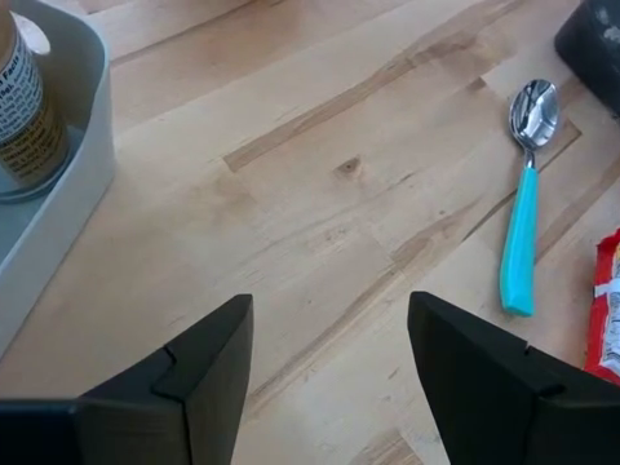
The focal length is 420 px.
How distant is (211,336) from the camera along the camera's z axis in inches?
3.10

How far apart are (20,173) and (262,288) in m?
0.13

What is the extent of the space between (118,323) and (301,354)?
0.09 metres

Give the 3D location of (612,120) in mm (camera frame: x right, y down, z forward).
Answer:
(259, -96, 366)

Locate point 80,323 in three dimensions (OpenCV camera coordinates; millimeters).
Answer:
(-112, 44, 198)

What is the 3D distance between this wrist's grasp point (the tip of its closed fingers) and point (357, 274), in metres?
0.14

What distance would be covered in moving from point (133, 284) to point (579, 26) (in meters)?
0.41

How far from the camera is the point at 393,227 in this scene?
26.6cm

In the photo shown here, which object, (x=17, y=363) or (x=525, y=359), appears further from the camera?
(x=17, y=363)

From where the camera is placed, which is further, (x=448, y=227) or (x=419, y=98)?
(x=419, y=98)

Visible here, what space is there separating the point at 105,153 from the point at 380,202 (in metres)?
0.16

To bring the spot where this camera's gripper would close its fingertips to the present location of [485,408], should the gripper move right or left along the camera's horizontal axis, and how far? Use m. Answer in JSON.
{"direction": "right", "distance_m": 0.024}

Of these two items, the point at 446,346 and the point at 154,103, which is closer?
the point at 446,346

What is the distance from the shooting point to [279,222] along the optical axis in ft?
0.81

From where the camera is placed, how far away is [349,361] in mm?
227

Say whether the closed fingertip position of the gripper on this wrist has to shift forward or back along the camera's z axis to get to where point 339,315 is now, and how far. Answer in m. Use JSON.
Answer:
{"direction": "forward", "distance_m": 0.125}

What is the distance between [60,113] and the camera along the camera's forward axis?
0.674 ft

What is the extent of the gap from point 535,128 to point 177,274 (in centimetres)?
27.7

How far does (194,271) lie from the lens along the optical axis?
0.729ft

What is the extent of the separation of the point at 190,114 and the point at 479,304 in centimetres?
21.5

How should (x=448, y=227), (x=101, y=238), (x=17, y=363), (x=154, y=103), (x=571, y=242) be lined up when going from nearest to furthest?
(x=17, y=363)
(x=101, y=238)
(x=154, y=103)
(x=448, y=227)
(x=571, y=242)

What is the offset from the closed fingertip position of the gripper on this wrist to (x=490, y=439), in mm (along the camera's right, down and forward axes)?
(25, 15, -39)

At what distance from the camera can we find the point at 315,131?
0.28 metres

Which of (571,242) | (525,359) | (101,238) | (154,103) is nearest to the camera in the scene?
(525,359)

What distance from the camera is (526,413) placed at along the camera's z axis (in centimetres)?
6.1

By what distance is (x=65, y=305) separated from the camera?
0.20 meters

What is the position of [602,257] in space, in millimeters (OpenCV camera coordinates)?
(195, 17, 285)
